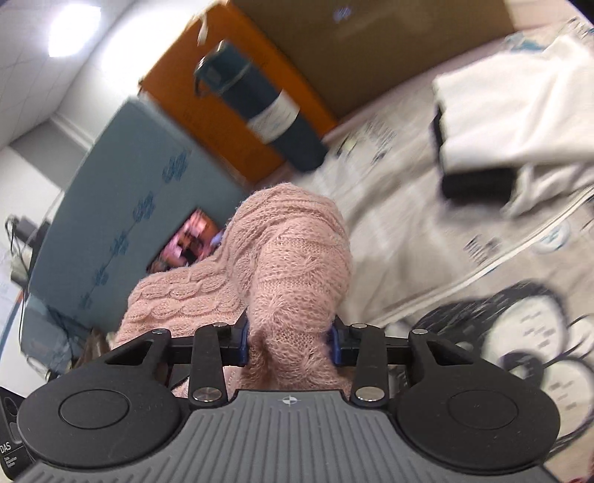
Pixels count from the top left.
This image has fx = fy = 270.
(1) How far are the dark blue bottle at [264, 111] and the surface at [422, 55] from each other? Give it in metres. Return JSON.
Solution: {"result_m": 0.278}
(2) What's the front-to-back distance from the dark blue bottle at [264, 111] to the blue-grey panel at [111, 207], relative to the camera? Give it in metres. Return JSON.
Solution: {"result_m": 0.064}
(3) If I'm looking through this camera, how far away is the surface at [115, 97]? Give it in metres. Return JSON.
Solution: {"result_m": 2.924}
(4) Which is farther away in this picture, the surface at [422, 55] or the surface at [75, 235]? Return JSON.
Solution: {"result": "surface at [75, 235]"}
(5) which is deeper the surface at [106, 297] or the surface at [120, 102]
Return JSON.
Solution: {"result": "surface at [120, 102]"}
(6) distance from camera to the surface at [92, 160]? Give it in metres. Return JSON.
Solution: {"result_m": 0.341}
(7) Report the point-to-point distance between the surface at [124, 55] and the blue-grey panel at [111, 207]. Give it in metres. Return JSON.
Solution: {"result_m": 3.858}
